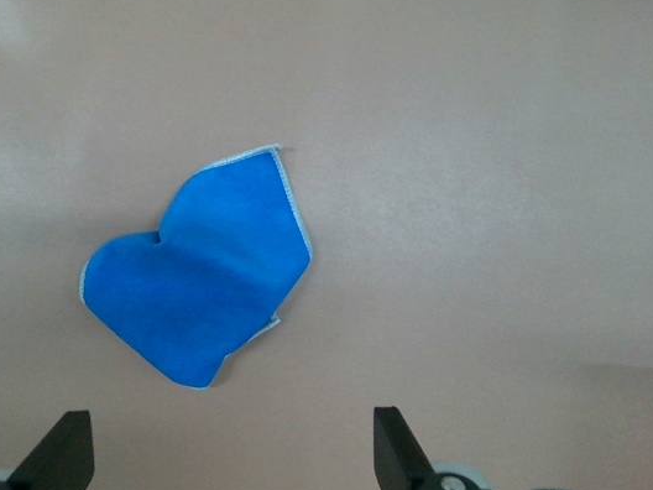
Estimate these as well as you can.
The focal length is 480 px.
Prompt: In the approach direction, what's the distance between the fingertips and the cloth located at (203, 277)? No need to be exact.
Response: around 0.28 m

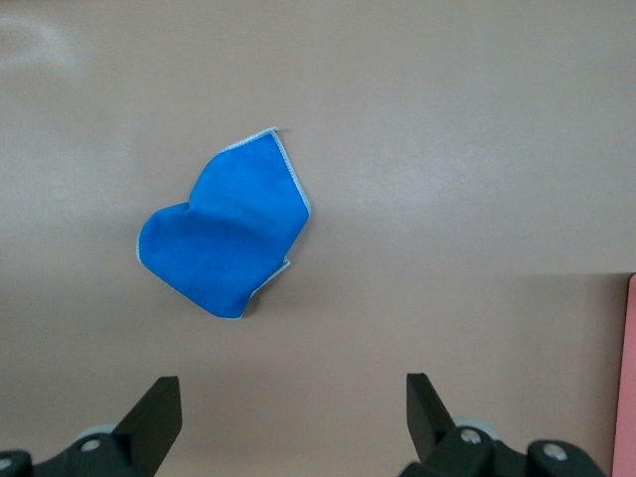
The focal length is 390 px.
Prompt: In the approach direction, what's the distance between the fingertips and the cloth located at (224, 239)? No need to be exact.
Response: around 0.31 m

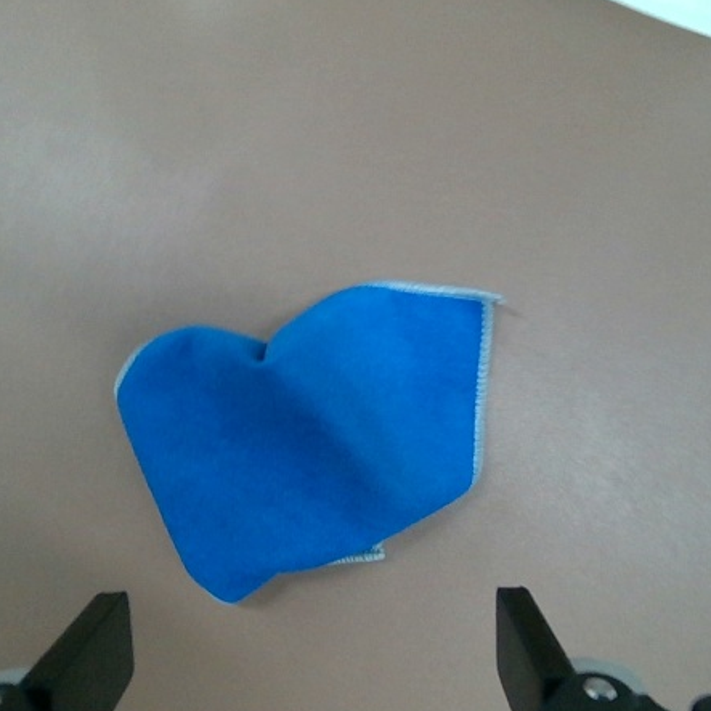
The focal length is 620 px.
Prompt: In the approach direction, what's the distance between the fingertips and the cloth located at (305, 440)? No need to be exact.
Response: around 0.19 m

